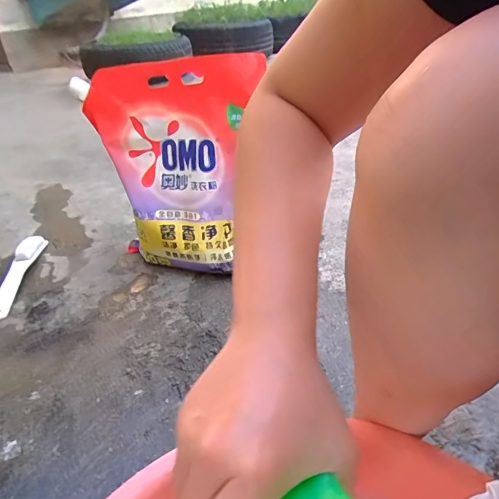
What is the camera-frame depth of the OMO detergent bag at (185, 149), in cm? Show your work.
Edges: (180, 57), (180, 268)
Physical span across the line of sight ≈ 36.6 cm
Apparent span = 268 − 57 = 211 px
Focal length ≈ 410 px
Distance = focal length × physical span ÷ apparent span = 410 × 36.6 ÷ 211 = 71.1 cm
